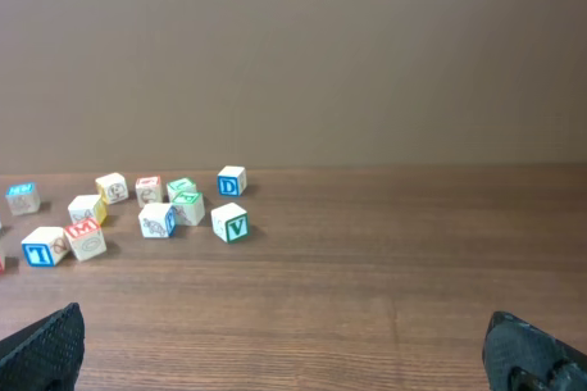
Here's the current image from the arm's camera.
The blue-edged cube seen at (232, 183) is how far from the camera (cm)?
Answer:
54.9 centimetres.
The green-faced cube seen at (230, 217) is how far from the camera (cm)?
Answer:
45.2 centimetres.
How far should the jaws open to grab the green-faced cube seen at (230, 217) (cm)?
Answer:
4.0 centimetres.
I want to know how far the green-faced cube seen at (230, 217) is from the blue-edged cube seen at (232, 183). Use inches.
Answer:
4.1 inches.
